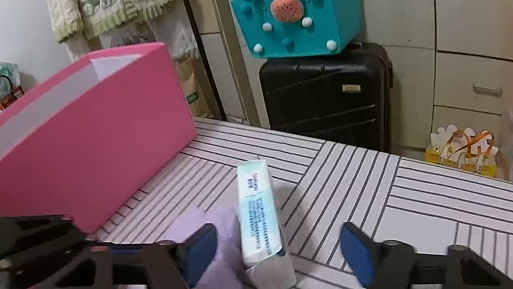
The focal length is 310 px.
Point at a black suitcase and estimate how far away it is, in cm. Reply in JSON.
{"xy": [322, 99], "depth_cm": 77.9}
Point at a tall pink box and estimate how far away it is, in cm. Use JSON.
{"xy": [78, 144], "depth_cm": 20.1}
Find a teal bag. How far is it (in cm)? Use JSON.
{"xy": [298, 13], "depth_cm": 67.8}
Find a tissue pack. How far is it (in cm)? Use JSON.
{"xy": [259, 205], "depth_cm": 16.2}
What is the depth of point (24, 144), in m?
0.16
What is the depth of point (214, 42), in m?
1.24
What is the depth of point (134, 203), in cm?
24.8
